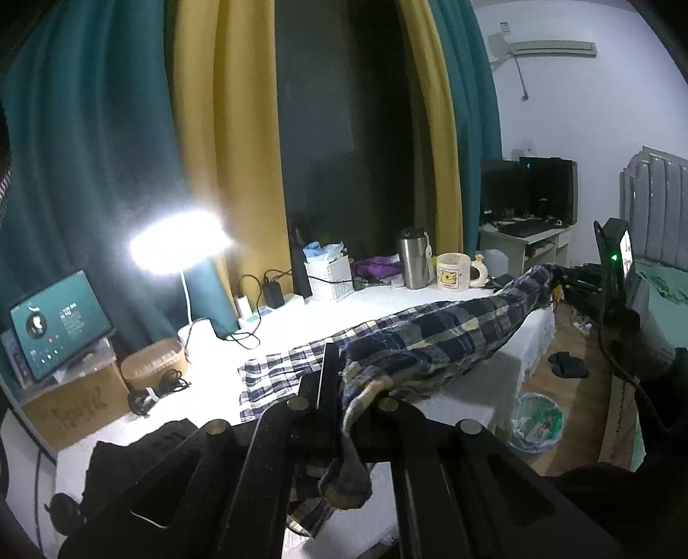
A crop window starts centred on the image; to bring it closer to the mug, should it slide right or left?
Right.
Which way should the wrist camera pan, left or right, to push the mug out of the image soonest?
Left.
